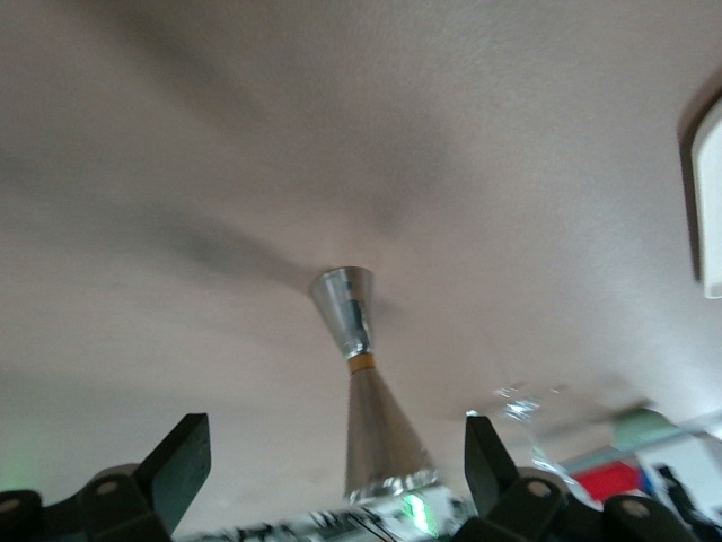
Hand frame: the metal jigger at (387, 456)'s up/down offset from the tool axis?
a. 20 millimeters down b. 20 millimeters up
a
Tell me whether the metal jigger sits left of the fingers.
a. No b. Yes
a
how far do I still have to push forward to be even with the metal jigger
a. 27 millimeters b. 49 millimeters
a
